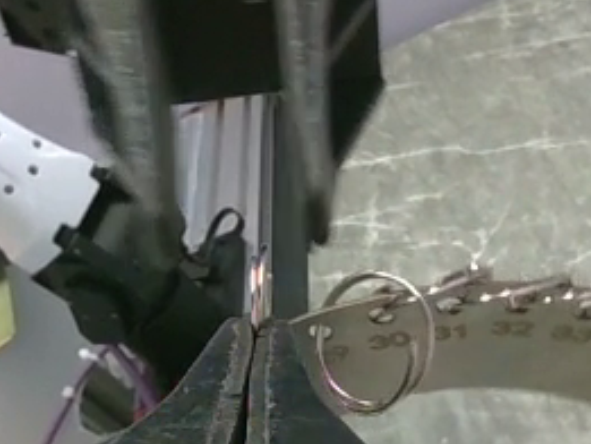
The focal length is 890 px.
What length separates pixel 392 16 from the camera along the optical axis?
30.24 inches

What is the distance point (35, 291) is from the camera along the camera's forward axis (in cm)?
77.9

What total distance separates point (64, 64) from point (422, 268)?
409 mm

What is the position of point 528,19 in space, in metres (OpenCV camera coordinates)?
(0.177, -0.154, 0.678)

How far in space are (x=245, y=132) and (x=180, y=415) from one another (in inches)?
26.90

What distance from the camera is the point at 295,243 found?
647mm

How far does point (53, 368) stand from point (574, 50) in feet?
1.493

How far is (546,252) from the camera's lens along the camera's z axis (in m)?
0.523

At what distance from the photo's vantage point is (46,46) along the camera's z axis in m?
0.348

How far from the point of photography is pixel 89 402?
63.2cm

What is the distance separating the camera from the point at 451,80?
0.678 meters

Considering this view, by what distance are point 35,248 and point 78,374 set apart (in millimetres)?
194

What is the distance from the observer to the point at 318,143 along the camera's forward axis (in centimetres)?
16.5

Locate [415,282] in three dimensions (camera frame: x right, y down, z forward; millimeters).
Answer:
(75, 38, 560)

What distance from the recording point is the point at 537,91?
620 millimetres

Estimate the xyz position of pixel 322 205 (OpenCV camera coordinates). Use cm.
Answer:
(0.5, -0.3, 16.5)
